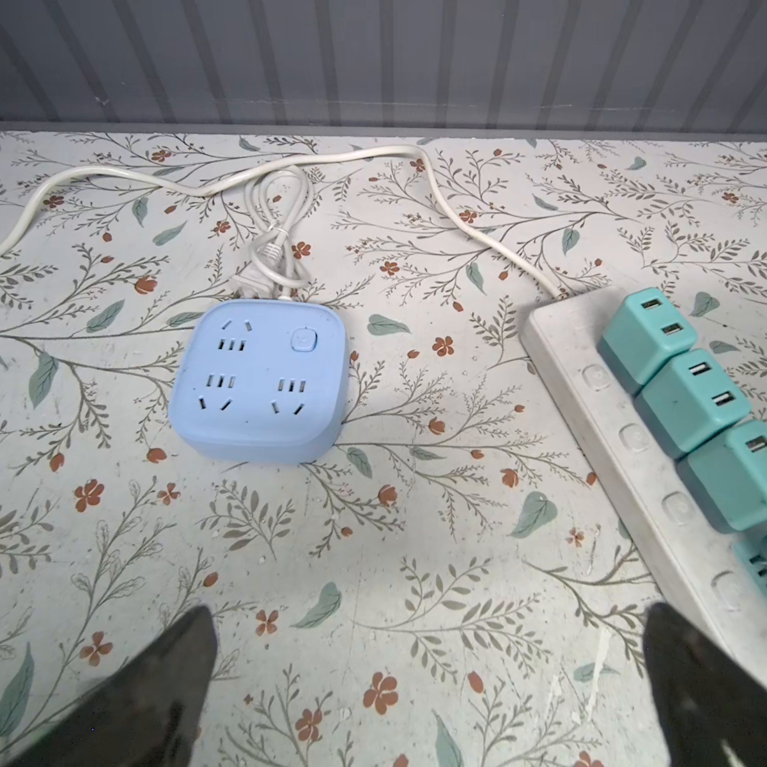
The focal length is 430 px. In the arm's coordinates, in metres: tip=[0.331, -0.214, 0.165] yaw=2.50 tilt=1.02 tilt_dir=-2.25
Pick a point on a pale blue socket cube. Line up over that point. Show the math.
Pale blue socket cube: pixel (744, 480)
Going straight down, the gripper lands at: (406, 653)
Error right in the image ≈ 0.159 m
Error up in the image ≈ 0.064 m
Image right, in the arm's axes = (cos(yaw), sin(yaw)) = (cos(2.50), sin(2.50)) = (-0.801, 0.598)
Image up, in the arm's axes = (-sin(yaw), cos(yaw)) = (-0.598, -0.801)
Move = error right · image right + error up · image up = 0.159 · (-0.801, 0.598) + 0.064 · (-0.598, -0.801) = (-0.166, 0.044) m
Goal = tip + move = (0.331, -0.214) + (-0.166, 0.044) = (0.165, -0.170) m
Length of the move = √((-0.166)² + 0.044²) = 0.172 m
Lined up before the move (within 0.02 m)? 0.172 ≥ 0.02, so no
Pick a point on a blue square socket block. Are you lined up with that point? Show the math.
Blue square socket block: pixel (651, 333)
Going straight down, the gripper lands at: (406, 653)
Error right in the image ≈ 0.130 m
Error up in the image ≈ 0.138 m
Image right, in the arm's axes = (cos(yaw), sin(yaw)) = (cos(2.50), sin(2.50)) = (-0.801, 0.598)
Image up, in the arm's axes = (-sin(yaw), cos(yaw)) = (-0.598, -0.801)
Move = error right · image right + error up · image up = 0.130 · (-0.801, 0.598) + 0.138 · (-0.598, -0.801) = (-0.187, -0.033) m
Goal = tip + move = (0.331, -0.214) + (-0.187, -0.033) = (0.144, -0.247) m
Length of the move = √((-0.187)² + (-0.033)²) = 0.190 m
Lined up (within 0.02 m)? 0.190 ≥ 0.02, so no
